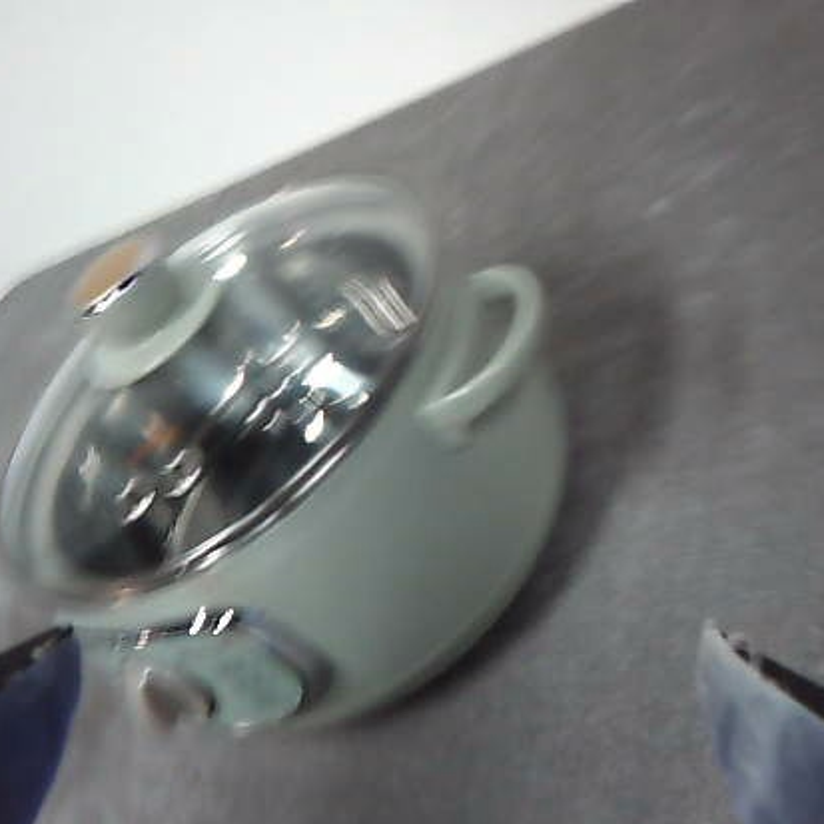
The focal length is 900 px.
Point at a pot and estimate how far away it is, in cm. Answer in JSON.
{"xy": [328, 523], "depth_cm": 31.0}
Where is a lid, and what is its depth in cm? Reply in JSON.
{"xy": [230, 368], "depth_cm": 48.7}
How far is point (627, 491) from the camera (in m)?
0.405
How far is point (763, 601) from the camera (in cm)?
34.0
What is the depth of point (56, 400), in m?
0.456
